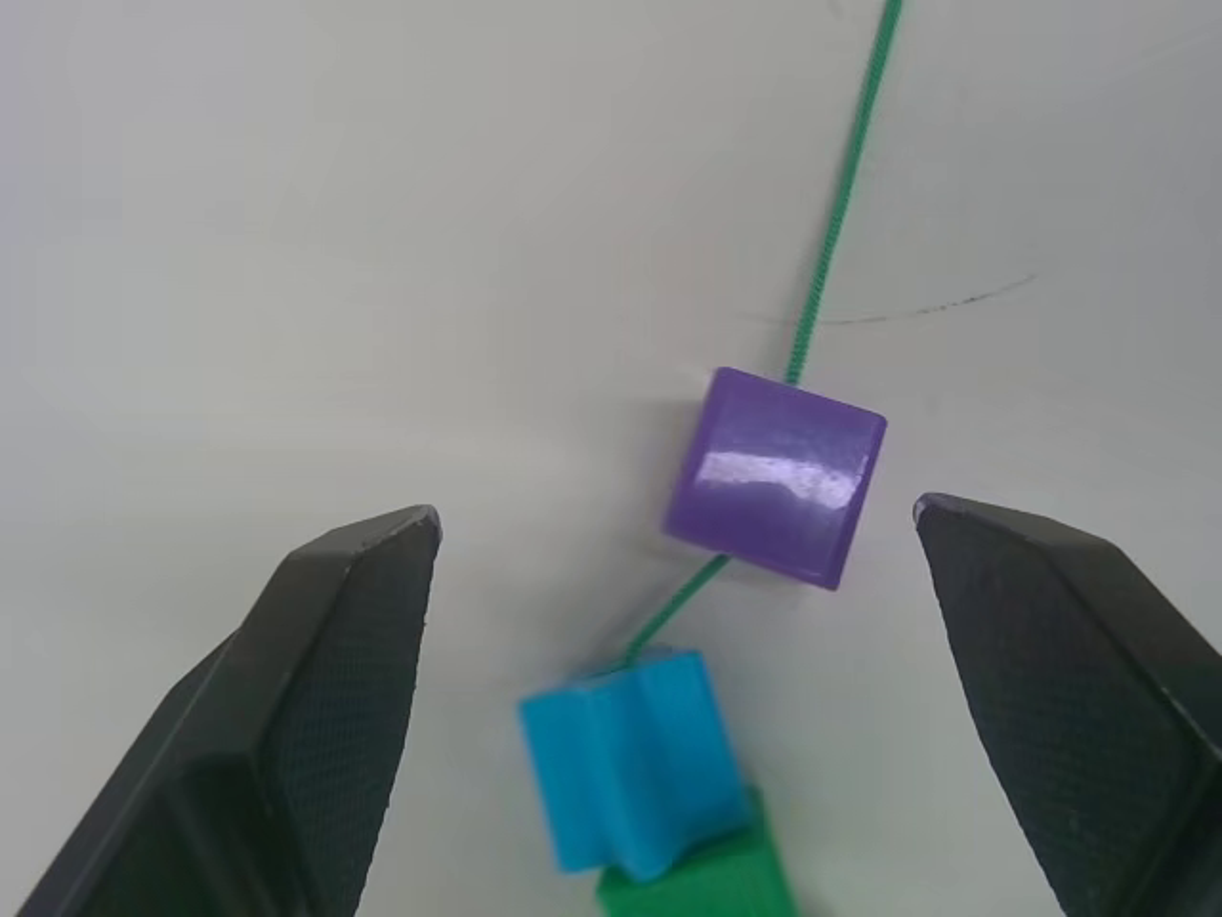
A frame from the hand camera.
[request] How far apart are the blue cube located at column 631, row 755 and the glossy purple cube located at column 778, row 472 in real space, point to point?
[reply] 54 millimeters or so.
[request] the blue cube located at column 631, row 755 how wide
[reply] Best guess: 34 millimeters.
